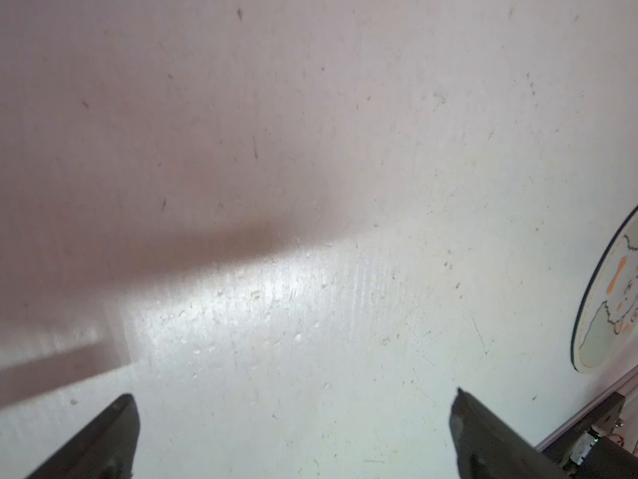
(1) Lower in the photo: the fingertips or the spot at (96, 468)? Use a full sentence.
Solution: The spot at (96, 468) is lower in the photo.
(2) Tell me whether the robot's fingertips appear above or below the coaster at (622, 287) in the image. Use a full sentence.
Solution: The robot's fingertips appear below the coaster at (622, 287) in the image.
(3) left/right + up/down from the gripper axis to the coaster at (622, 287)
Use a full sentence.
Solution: Aligning the claw with the coaster at (622, 287) in the gripper frame takes 322 mm right and 92 mm down.
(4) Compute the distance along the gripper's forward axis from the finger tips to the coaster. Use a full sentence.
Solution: The approach depth from the fingertips to the coaster is about 189 mm.
